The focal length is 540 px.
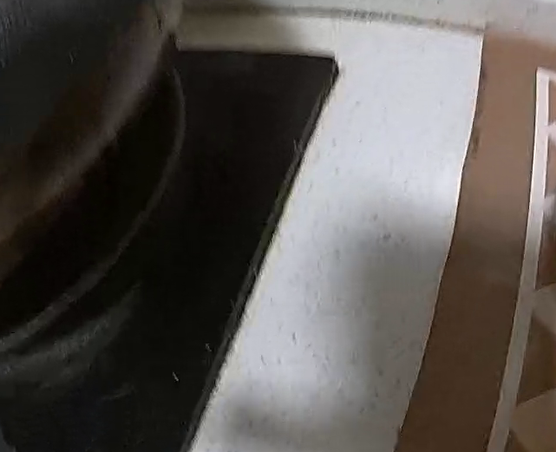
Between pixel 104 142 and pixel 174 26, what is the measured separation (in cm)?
6.0

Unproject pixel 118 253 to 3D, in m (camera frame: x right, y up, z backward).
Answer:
(-0.072, -0.011, -0.234)

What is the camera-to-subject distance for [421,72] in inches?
13.41

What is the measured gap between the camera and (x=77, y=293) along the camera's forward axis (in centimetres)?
22.4

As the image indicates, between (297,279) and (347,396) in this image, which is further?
(297,279)

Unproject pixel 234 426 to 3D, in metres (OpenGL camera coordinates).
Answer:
(-0.020, -0.093, -0.235)

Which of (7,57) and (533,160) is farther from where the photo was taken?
(7,57)

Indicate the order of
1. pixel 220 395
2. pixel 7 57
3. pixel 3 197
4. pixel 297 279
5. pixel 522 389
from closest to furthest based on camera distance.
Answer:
pixel 3 197
pixel 522 389
pixel 220 395
pixel 297 279
pixel 7 57

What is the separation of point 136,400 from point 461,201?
199 millimetres

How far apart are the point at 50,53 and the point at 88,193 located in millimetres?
143

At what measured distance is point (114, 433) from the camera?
23.7 cm

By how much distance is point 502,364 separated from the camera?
0.747 feet

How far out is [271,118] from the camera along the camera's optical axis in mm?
332

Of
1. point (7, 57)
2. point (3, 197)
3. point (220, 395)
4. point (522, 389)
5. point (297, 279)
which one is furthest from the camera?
point (7, 57)

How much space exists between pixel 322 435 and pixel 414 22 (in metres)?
0.30

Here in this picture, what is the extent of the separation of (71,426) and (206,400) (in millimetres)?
73

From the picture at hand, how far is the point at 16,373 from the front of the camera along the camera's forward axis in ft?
0.87

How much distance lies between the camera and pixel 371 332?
0.815 ft

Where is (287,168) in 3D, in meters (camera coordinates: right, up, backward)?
(0.006, 0.033, -0.306)

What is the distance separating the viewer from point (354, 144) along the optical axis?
0.31 metres

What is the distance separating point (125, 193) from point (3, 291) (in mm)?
69

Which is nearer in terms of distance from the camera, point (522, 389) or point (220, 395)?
point (522, 389)

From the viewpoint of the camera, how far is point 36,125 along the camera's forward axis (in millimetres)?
141
